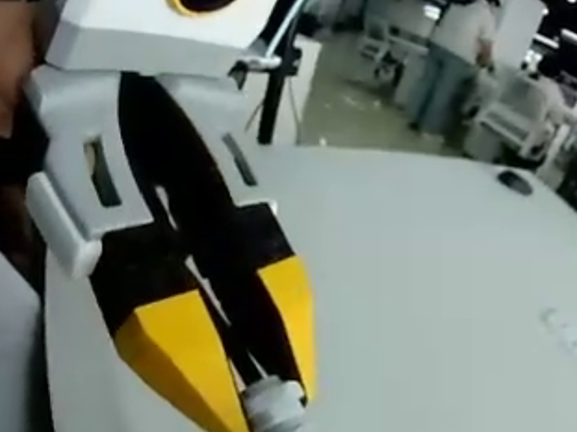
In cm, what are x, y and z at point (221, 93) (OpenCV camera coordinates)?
(-2.7, -5.0, 15.2)

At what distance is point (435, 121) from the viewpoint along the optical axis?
350.6cm

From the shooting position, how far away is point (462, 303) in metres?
0.43

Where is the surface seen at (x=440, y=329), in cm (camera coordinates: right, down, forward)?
(16.4, 11.7, 38.7)

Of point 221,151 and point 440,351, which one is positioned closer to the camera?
point 221,151

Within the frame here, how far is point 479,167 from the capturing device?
90.1 centimetres

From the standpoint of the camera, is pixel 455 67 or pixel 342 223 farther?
pixel 455 67

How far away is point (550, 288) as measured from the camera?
52.2 cm

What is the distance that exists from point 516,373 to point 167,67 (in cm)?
42.8

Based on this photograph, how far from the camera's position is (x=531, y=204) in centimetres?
80.9

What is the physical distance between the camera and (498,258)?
0.55m

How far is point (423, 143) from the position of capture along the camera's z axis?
336.1cm

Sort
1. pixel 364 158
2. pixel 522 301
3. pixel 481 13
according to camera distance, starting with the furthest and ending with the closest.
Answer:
pixel 481 13, pixel 364 158, pixel 522 301

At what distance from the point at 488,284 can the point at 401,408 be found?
0.27 metres

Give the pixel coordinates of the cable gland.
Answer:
(277, 418)

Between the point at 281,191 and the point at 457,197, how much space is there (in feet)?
1.17

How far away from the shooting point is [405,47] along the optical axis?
4.16 meters

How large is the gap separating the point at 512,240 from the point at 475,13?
3.28 metres
